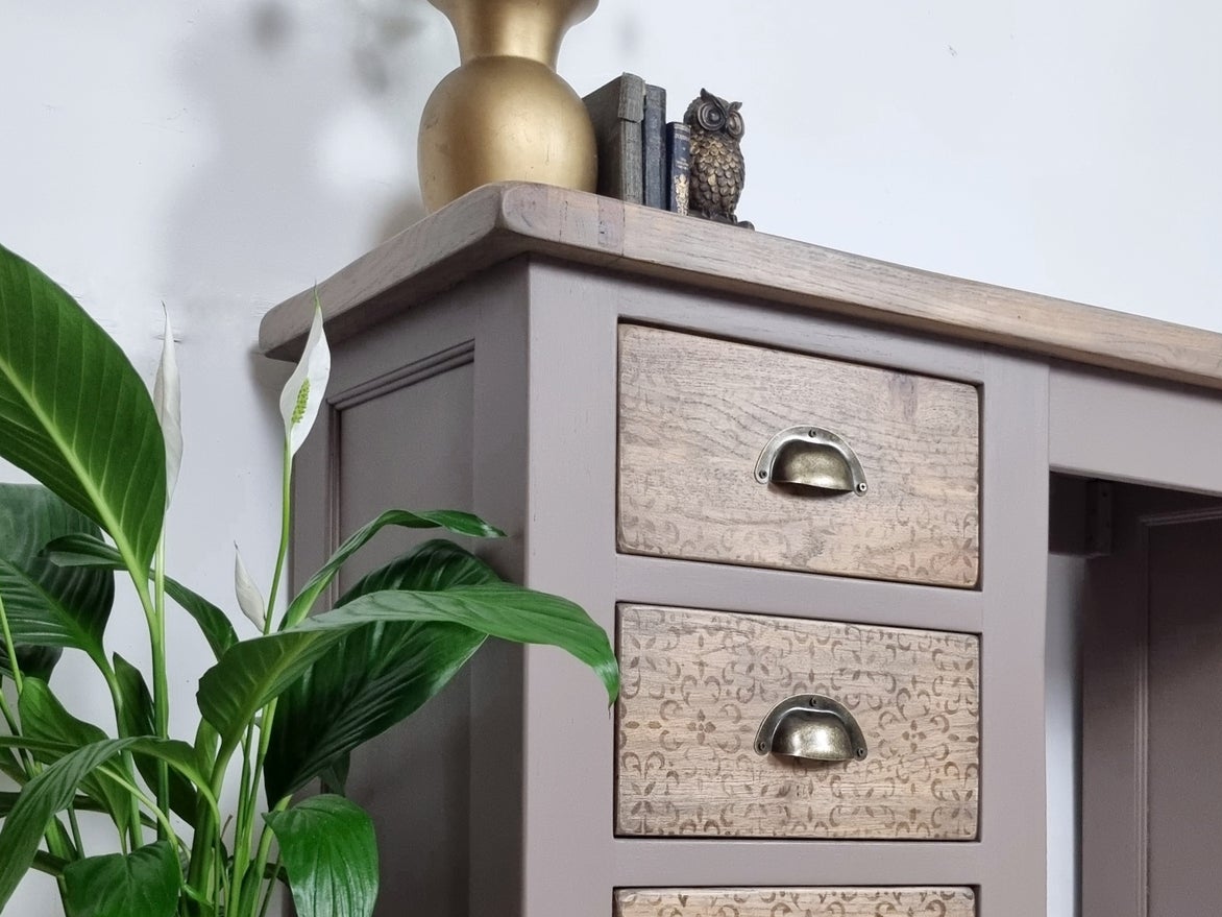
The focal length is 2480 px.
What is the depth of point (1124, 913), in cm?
247.4
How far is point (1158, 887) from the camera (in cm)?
244.6
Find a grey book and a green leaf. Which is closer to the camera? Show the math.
Grey book: at (618, 138), depth ≈ 200.2 cm
Green leaf: at (459, 607), depth ≈ 155.9 cm
Comparison: 155.9 < 200.2
Closer to the camera: green leaf
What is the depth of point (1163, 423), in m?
2.008
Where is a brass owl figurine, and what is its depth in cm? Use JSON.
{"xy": [716, 159], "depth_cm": 201.2}
